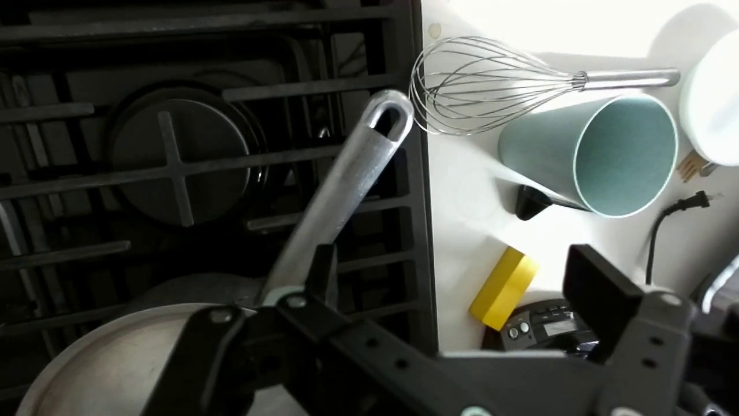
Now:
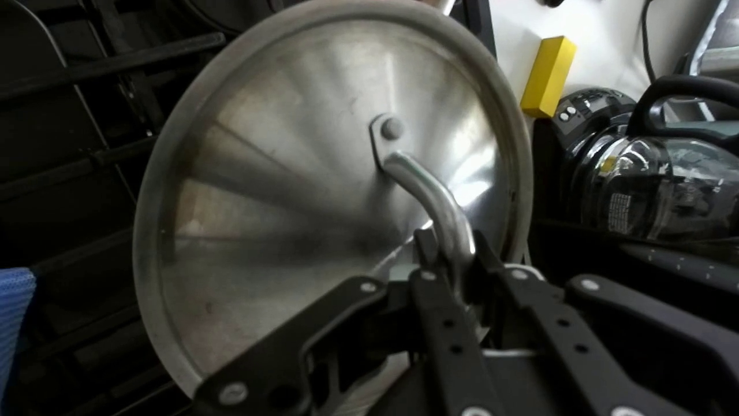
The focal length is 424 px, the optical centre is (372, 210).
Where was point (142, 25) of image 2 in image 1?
[77, 212]
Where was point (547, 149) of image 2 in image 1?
hidden
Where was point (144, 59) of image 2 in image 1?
[50, 257]
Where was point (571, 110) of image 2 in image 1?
[525, 327]
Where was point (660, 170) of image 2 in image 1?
out of view
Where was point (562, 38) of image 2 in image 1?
[522, 256]
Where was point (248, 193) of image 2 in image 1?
out of view
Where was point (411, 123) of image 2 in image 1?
out of view
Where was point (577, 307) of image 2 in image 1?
on the gripper
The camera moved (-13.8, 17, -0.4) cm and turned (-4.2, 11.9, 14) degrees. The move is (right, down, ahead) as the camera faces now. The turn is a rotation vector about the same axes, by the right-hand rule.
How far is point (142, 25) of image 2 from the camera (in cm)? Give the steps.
In image 1: (77, 212)
Lens distortion: small
Without the rotation = (77, 212) rotated by (4.2, -11.9, -14) degrees = (-68, 276)
Disparity in y = 276 - 25 = 251 px
Pixels from centre = 276 - 210 = 66 px
Depth = (focal length · move down - pixels from centre · move ahead) / disparity = (424 · 17 - 66 · (-0.4)) / 251 = (7208 - (-26.4)) / 251 = 7234.4 / 251 = 28.8 cm
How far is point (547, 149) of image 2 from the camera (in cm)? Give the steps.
In image 1: hidden, so can't triangulate
Depth by eye ≈ 48.6 cm
